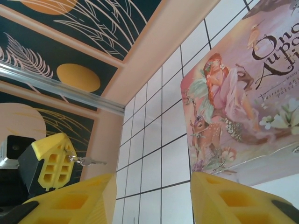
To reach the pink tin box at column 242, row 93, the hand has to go right.
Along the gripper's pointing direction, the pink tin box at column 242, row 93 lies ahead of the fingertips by 0.124m.
